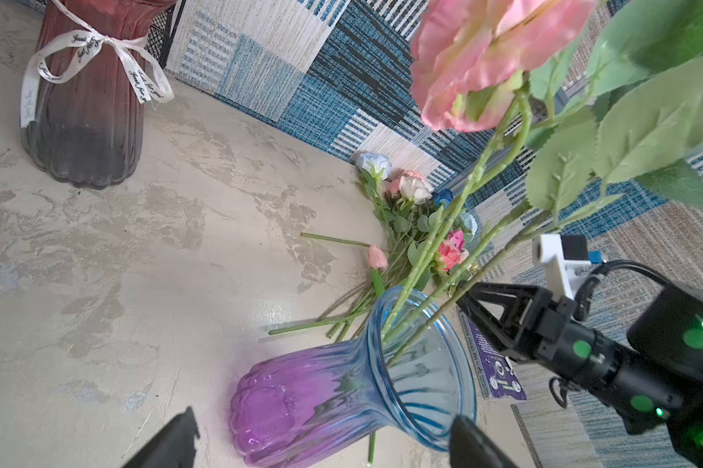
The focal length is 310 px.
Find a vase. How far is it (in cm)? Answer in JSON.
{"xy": [311, 399], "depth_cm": 24.1}
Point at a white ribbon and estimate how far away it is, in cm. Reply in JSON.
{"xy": [87, 39], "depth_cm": 23.0}
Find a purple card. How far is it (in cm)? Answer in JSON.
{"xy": [495, 376], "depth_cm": 66.8}
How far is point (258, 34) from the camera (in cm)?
51.7
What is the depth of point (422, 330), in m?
0.231
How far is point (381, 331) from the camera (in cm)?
20.1
